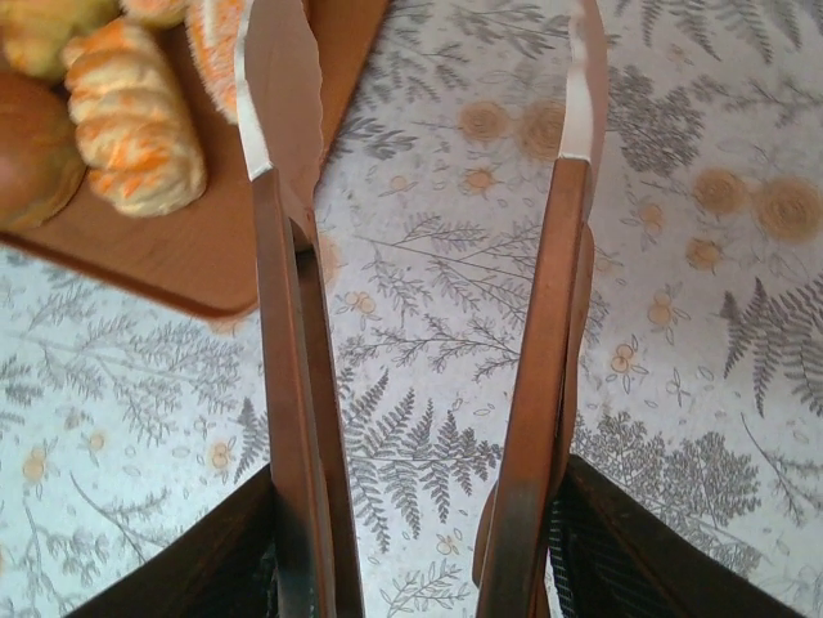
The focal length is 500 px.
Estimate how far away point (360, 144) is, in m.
0.312
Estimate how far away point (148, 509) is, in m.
0.292
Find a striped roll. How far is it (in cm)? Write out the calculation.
Location: (136, 115)
Edges: (99, 29), (162, 214)
Size in the image = √((162 - 99)² + (214 - 29)²) = 195 px
Actual size ≈ 11.1 cm
Distance = focal length × actual size / size in the image = 500 × 11.1 / 195 = 28.5 cm
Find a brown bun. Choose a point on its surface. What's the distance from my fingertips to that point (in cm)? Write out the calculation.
Where the fingertips would meet: pixel (423, 481), depth ≈ 9.6 cm
Brown bun: pixel (30, 148), depth ≈ 28.3 cm
Forward = object depth - fingertip depth = 28.3 - 9.6 = 18.7 cm
Right of the fingertips ≈ -22.1 cm
Down from the fingertips ≈ -12.6 cm
Total distance = √(forward² + right² + down²) = √(18.7² + (-22.1)² + (-12.6)²) = 31.6 cm
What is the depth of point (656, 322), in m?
0.286
